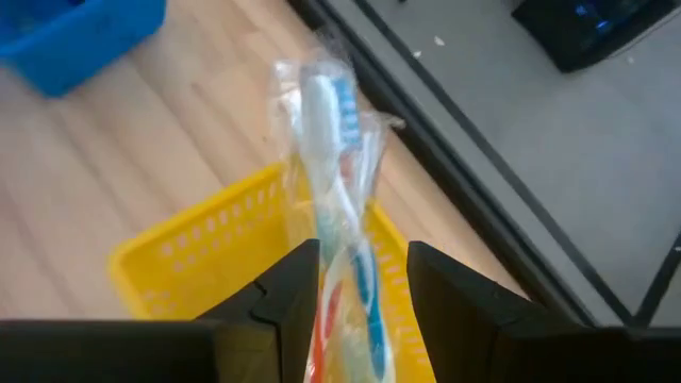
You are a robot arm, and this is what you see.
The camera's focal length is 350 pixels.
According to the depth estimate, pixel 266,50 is 25.8 cm from the camera.
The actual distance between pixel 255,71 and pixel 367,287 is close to 17.6 cm.
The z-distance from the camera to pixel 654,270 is 153.1 cm.
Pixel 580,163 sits 163.9 cm from the camera.
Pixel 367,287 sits 15.3 cm from the camera.
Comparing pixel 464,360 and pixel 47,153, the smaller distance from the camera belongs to pixel 464,360.
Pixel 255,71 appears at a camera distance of 24.8 cm.
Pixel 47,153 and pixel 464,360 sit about 22.5 cm from each other.
